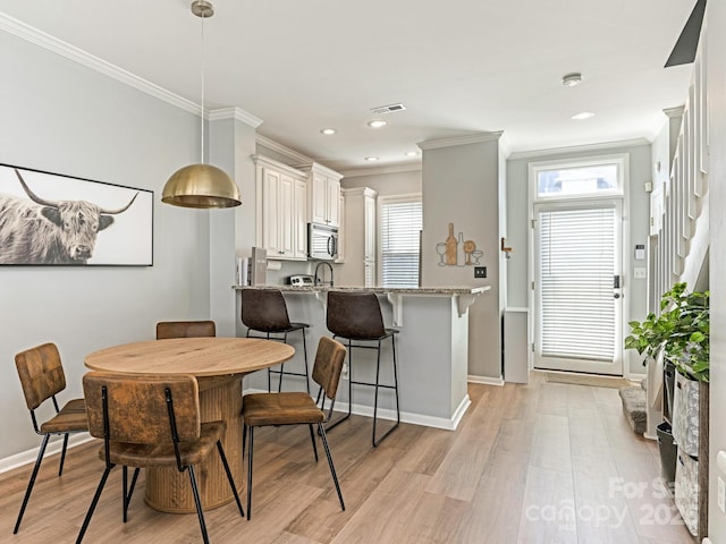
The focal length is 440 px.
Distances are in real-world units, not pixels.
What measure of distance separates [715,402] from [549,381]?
330 cm

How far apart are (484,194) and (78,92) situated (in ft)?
12.3

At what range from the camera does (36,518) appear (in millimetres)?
2139

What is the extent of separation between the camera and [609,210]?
16.8 feet

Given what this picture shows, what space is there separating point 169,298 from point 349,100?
2332 millimetres

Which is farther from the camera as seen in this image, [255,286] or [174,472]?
[255,286]

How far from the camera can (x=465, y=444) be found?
3074 millimetres

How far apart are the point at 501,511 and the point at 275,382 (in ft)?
8.02

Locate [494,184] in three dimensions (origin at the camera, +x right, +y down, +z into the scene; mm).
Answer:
(1412, -947, 4754)

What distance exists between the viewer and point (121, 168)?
3365 mm

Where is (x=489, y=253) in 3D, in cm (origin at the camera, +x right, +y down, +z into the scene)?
(138, -20, 481)

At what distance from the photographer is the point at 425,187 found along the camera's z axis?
5109mm

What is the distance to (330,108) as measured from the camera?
4066mm

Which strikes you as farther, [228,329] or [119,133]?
[228,329]

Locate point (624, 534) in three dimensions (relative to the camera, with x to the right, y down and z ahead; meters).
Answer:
(1.21, 1.22, 2.04)

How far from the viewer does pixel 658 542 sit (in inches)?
78.0

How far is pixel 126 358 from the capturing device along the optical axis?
219 cm

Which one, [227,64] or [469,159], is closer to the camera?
[227,64]

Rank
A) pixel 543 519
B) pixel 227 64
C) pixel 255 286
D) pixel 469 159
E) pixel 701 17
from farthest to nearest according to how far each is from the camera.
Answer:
1. pixel 469 159
2. pixel 255 286
3. pixel 227 64
4. pixel 701 17
5. pixel 543 519

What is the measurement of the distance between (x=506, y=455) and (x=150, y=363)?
2.25 meters

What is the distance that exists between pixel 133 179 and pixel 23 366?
5.96 feet

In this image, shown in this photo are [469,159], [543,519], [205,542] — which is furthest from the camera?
[469,159]

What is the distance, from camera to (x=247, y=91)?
12.0ft
